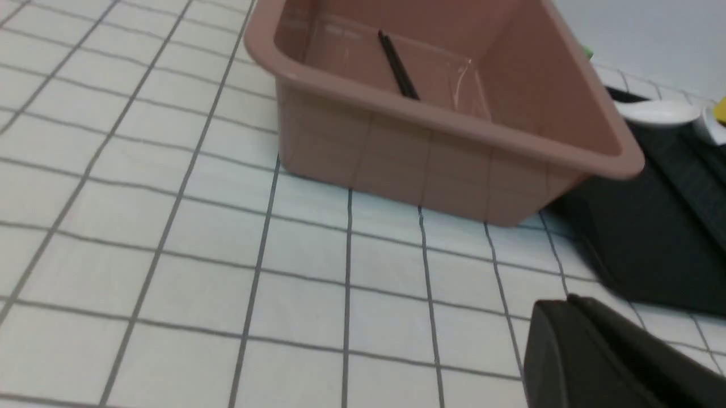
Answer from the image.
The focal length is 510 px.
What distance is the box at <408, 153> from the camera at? About 28.5 cm.
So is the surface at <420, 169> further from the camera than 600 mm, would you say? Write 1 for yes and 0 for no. 0
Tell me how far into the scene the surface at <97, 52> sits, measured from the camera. Roughly 33.7 cm.
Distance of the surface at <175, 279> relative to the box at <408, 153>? I get 13.7 cm.
